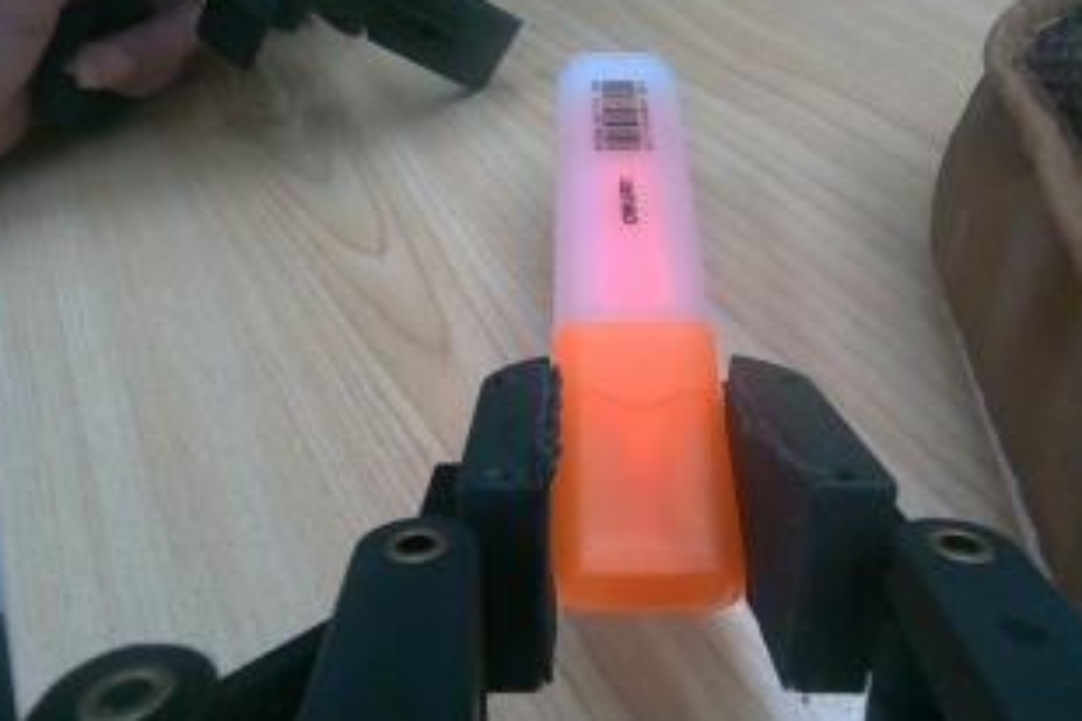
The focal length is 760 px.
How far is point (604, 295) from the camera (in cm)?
10.9
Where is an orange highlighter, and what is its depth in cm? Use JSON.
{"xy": [646, 544], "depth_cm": 8.5}
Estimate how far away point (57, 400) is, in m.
0.178
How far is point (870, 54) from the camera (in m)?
0.216
